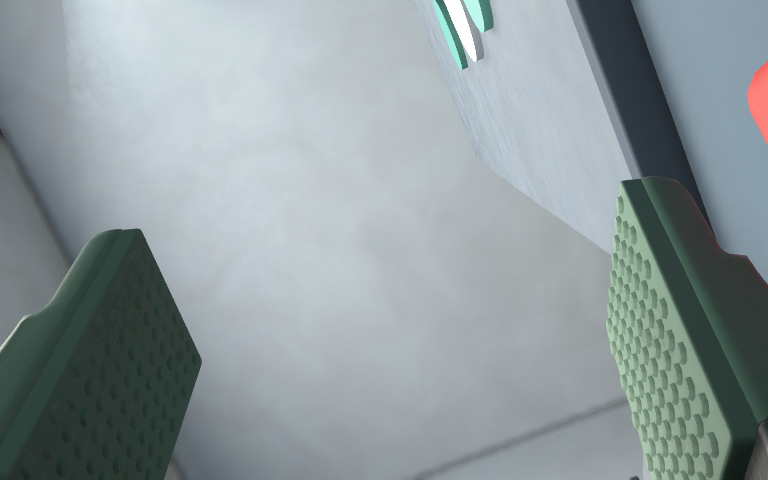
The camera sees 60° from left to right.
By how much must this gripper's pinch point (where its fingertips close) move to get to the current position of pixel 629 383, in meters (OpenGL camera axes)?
(0.044, -0.018, 0.010)

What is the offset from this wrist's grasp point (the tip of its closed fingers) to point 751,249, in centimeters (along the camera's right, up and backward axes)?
(13.4, 0.5, -11.3)

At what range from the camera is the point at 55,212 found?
3.07m

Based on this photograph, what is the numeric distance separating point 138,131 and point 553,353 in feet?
7.01

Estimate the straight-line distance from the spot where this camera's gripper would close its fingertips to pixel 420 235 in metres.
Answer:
2.88

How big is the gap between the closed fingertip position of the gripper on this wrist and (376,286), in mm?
2940

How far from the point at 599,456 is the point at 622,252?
294.7 centimetres

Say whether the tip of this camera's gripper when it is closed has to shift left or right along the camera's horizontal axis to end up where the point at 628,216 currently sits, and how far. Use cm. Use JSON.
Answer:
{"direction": "right", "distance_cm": 4.0}

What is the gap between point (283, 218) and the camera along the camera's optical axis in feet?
9.92

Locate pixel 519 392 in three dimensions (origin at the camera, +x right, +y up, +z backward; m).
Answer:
(0.635, -0.714, -3.128)

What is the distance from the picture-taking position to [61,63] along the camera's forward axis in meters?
2.94

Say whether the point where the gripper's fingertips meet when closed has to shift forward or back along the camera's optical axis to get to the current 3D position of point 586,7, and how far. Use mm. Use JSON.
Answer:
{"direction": "forward", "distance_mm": 129}

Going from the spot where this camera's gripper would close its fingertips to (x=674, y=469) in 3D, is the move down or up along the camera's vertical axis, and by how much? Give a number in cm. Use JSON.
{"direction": "down", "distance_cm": 2.5}

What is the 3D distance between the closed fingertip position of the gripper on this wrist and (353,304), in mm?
2971

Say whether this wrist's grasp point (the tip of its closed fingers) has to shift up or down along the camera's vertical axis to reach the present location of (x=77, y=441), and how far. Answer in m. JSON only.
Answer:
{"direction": "down", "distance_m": 0.022}

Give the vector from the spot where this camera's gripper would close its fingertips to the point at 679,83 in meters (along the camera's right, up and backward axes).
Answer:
(0.109, 0.066, -0.115)

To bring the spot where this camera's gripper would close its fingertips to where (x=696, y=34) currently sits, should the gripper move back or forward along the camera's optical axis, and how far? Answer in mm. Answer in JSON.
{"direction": "forward", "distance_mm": 85}

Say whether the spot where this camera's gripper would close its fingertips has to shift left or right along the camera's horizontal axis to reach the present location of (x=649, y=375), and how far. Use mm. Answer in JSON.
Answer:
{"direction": "right", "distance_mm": 42}

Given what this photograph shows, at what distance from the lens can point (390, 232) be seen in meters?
3.02

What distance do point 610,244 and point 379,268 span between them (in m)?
2.45
